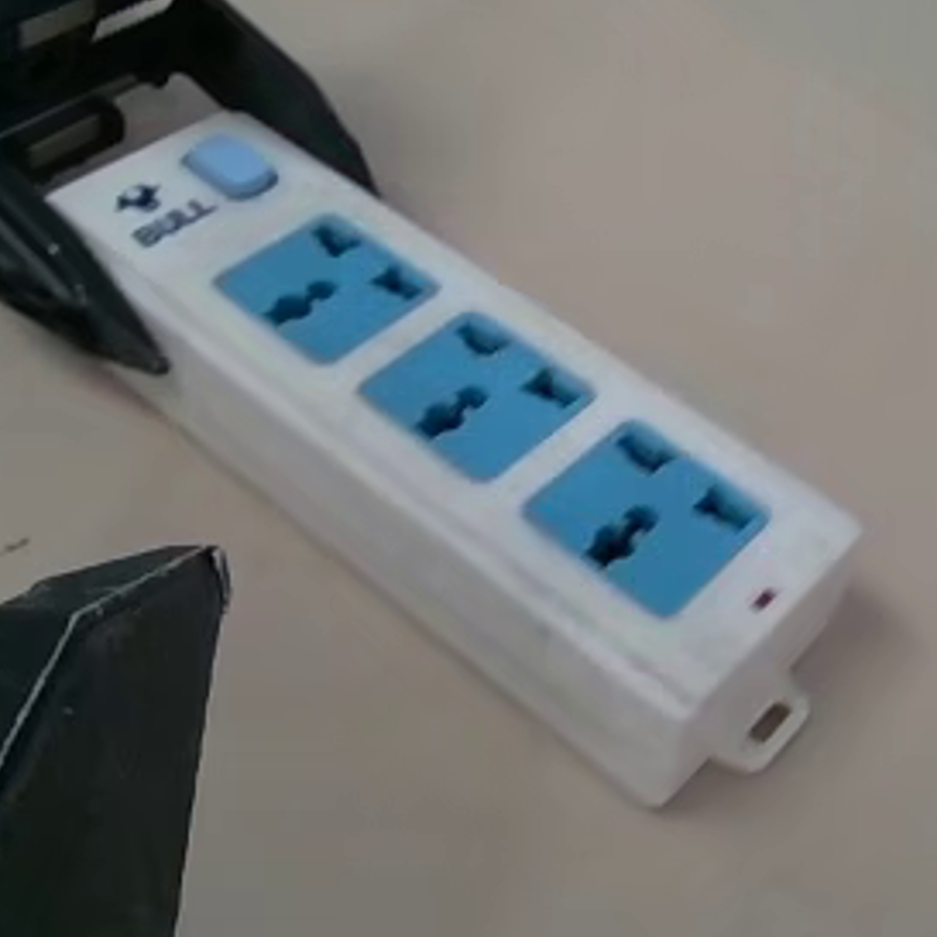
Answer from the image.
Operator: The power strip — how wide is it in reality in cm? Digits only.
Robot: 6.4
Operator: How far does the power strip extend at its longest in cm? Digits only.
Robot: 18.8
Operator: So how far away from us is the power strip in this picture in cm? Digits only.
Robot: 24.0
